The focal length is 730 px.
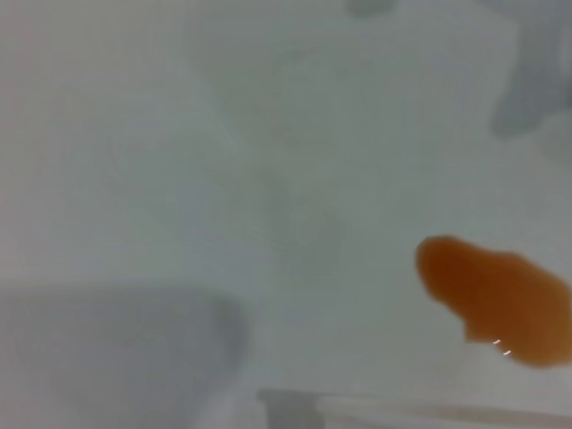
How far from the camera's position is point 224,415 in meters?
0.210

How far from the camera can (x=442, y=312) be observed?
0.230 m

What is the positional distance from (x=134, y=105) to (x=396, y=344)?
0.367 feet

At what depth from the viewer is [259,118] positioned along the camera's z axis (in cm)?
24.2

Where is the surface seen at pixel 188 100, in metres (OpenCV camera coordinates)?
(-0.032, -0.037, 0.240)

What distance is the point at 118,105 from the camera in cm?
23.5

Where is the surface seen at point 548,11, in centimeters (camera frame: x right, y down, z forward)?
(9.7, -7.5, 27.5)

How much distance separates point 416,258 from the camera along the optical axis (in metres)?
0.234

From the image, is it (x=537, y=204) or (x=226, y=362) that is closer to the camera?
(x=226, y=362)

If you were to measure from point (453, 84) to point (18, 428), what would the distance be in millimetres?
177

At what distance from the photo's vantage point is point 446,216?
0.790 ft

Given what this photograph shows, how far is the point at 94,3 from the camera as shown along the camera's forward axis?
246mm

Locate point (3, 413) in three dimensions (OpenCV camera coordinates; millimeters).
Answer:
(-77, 54, 200)

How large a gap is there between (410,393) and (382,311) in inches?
1.00

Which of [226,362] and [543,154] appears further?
[543,154]

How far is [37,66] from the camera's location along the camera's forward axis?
23.5 centimetres

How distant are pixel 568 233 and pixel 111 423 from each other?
15.7 cm

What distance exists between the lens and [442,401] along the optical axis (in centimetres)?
22.1

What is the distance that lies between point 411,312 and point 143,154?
0.319 feet

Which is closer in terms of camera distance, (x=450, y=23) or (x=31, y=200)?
(x=31, y=200)
